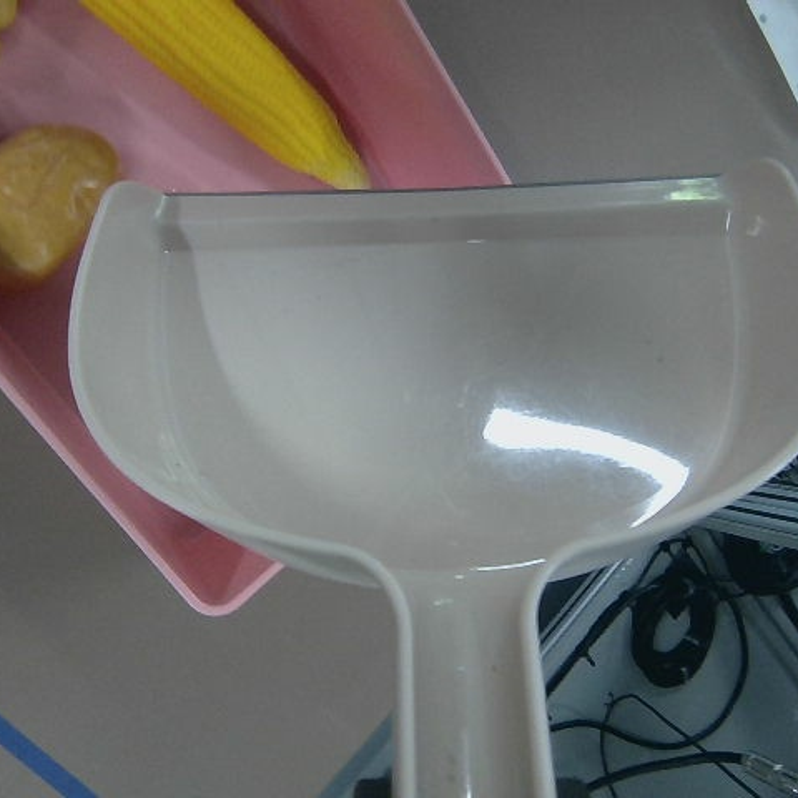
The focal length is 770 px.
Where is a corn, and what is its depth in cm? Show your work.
Pixel: (205, 42)
Endpoints: (211, 110), (268, 39)
Apparent size = sqrt((268 - 211)^2 + (110 - 39)^2) = 91 px
Physical size ≈ 4.6 cm
Distance from the camera = focal length * physical size / apparent size = 770 * 4.6 / 91 = 38.9 cm
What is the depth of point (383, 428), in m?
0.243
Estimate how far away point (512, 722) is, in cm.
14.0
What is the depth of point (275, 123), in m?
0.403
